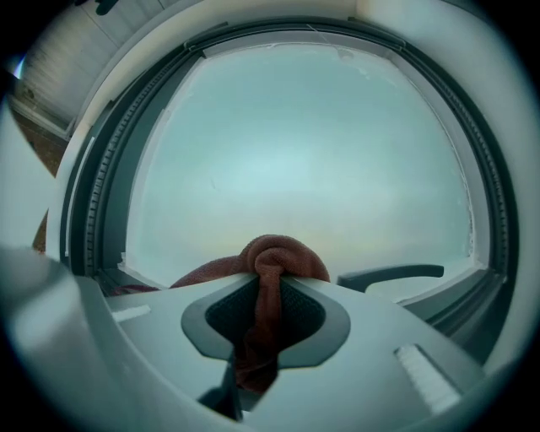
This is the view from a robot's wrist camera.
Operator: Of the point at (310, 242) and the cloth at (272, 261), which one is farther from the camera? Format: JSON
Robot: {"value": "point at (310, 242)"}
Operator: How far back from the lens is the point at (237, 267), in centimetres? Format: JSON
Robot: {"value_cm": 10.2}
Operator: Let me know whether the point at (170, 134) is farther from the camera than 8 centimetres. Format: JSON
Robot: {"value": true}
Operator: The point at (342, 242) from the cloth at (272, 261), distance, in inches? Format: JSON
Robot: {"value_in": 3.3}
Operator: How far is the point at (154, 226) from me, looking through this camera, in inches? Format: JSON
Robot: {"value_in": 6.6}
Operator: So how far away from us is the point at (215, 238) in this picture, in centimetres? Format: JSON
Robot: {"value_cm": 14.8}
